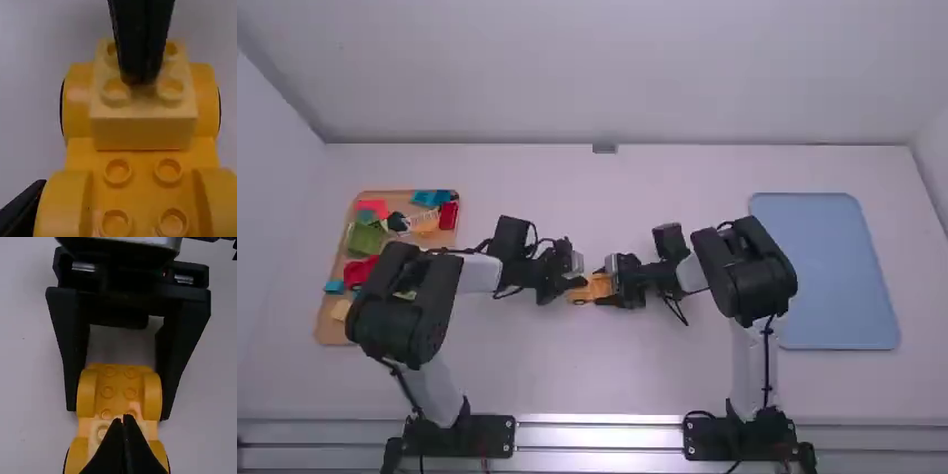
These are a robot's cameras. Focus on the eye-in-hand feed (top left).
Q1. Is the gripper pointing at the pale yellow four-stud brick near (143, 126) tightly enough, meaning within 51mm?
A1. Yes

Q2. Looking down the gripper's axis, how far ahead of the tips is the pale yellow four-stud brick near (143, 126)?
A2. Around 0.5cm to go.

